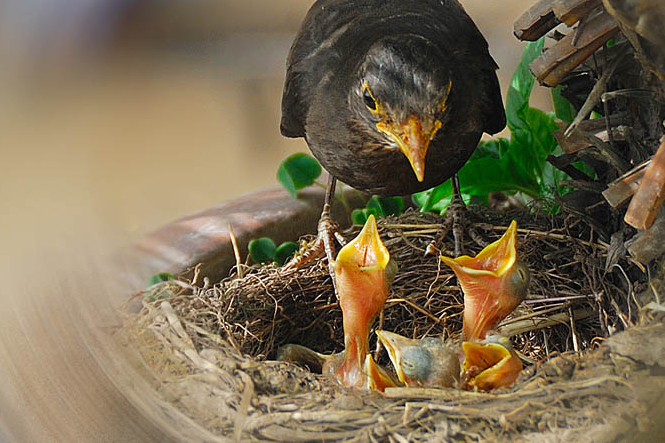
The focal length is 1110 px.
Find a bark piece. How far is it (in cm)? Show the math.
Location: (574, 51)
Endpoints: (537, 78), (613, 18)
Size in pixels = √((613 - 537)² + (78 - 18)²) = 97 px
Actual size ≈ 4.2 cm
Depth = focal length × actual size / size in pixels = 1110 × 4.2 / 97 = 48.1 cm
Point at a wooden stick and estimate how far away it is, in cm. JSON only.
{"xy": [662, 171], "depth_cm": 41.2}
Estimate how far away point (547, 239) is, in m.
0.60
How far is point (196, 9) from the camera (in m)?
0.45
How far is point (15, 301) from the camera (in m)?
0.42
